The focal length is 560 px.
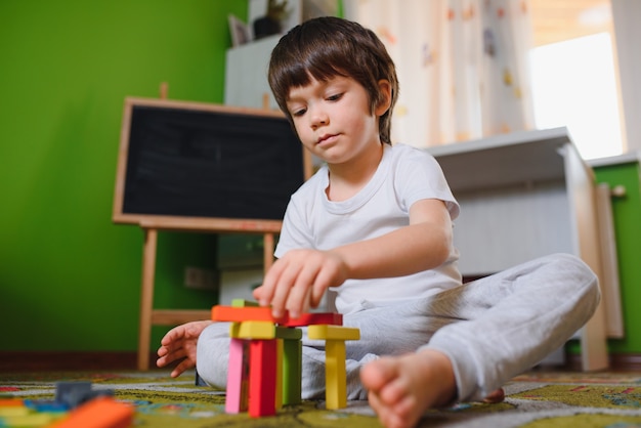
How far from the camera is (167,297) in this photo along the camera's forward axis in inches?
83.0

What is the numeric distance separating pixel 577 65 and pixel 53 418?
2.49 meters

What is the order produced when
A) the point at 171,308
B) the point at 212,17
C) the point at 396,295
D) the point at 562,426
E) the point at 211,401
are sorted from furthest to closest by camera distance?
the point at 212,17, the point at 171,308, the point at 396,295, the point at 211,401, the point at 562,426

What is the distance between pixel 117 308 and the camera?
1.92 m

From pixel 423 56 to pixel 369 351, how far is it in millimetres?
1872

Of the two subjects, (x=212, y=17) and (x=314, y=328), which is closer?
(x=314, y=328)

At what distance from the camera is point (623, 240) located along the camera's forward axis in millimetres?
2018

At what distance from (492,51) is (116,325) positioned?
179 centimetres

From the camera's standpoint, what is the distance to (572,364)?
203 centimetres

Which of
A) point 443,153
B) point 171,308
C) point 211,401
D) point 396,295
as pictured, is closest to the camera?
point 211,401

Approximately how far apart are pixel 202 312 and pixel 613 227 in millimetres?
1487

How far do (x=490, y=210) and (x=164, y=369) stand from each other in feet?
4.23

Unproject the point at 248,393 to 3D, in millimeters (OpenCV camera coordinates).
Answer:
(-77, 191, 595)

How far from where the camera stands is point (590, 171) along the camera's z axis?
6.49 ft

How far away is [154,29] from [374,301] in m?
1.75

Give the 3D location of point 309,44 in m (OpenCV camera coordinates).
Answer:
(-0.02, -0.27, 0.88)

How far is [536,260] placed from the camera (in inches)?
26.4

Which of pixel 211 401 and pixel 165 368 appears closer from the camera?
pixel 211 401

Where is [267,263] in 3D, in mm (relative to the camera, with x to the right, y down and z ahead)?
(-177, 166, 1872)

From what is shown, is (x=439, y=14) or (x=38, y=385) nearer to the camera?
(x=38, y=385)

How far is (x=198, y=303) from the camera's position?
2234 millimetres

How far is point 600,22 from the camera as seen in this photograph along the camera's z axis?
2363 mm

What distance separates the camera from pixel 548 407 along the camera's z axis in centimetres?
65
